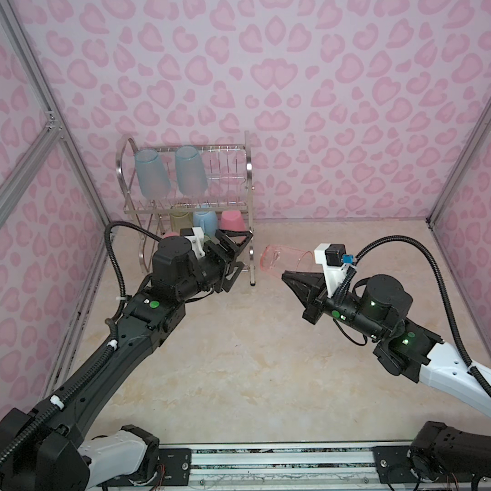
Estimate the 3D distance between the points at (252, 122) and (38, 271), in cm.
71.5
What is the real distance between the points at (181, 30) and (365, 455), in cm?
107.1
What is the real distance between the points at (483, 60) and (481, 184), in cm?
34.1
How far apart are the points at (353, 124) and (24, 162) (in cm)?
86.9
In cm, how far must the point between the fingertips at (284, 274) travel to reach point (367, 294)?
18.3
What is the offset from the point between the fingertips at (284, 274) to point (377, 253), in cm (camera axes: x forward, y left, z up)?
-10.8, -14.4, 4.3
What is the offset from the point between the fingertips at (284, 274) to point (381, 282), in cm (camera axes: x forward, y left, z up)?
-13.4, -14.2, -0.3
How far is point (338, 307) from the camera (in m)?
0.60
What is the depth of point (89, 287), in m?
1.10
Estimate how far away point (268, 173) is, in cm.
111.4
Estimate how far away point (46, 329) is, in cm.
92.6
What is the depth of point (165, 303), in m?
0.57
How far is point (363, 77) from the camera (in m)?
0.90
